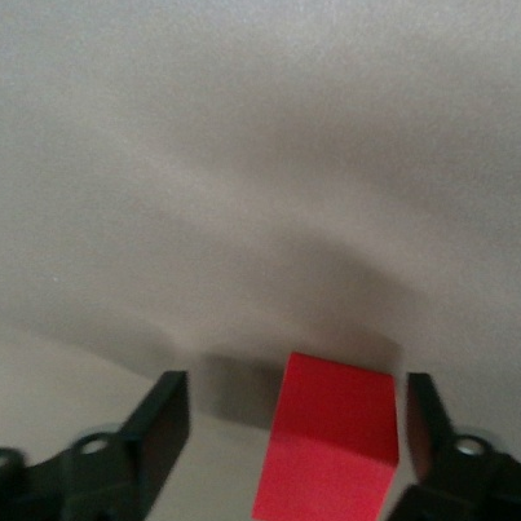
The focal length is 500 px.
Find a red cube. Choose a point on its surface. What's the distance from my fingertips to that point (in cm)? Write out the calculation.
Where the fingertips would meet: at (296, 414), depth ≈ 16.4 cm
Red cube: at (331, 459), depth ≈ 12.2 cm
Forward = object depth - fingertip depth = 12.2 - 16.4 = -4.2 cm
Right of the fingertips ≈ 1.1 cm
Down from the fingertips ≈ -0.5 cm
Total distance = sqrt(forward^2 + right^2 + down^2) = sqrt((-4.2)^2 + 1.1^2 + (-0.5)^2) = 4.4 cm
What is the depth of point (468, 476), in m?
0.100
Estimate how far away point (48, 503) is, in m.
0.102
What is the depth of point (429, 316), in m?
0.143
